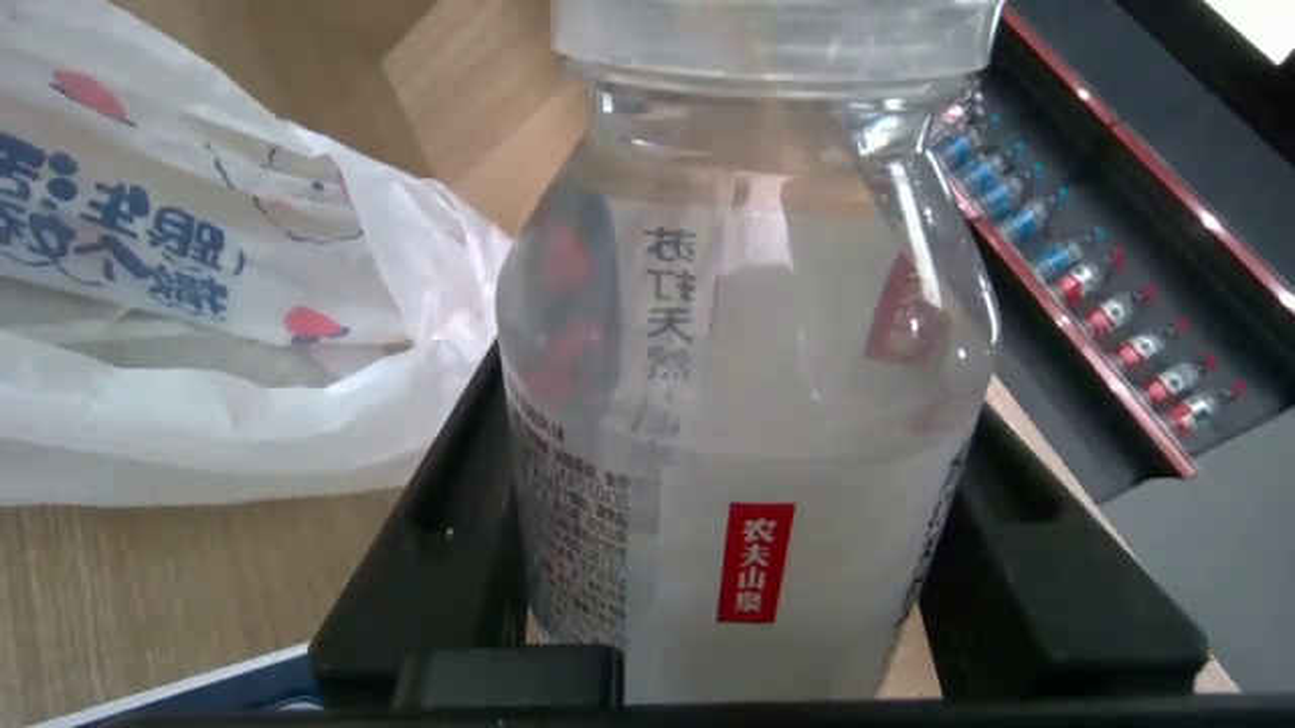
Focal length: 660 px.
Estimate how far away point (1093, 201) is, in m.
1.805
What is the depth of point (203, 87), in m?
0.307
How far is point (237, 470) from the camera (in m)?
0.196
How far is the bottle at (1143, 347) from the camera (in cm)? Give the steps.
Physical size ≈ 20.0 cm
Opposite edges: (1116, 361), (1188, 325)
Apparent size = √((1188 − 1116)² + (361 − 325)²) = 80 px
Depth = focal length × physical size ÷ apparent size = 660 × 20.0 ÷ 80 = 165.0 cm
